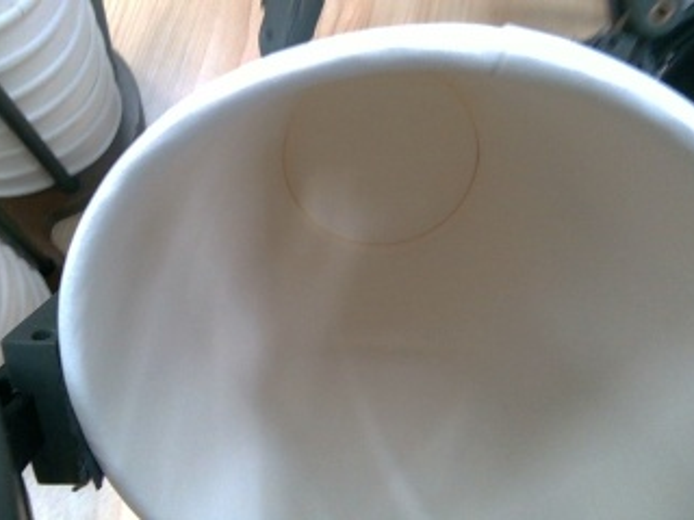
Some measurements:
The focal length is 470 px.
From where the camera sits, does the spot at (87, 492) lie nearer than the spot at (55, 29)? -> Nope
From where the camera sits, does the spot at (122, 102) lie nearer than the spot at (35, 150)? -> Nope
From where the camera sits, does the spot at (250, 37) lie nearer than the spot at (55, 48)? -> Nope
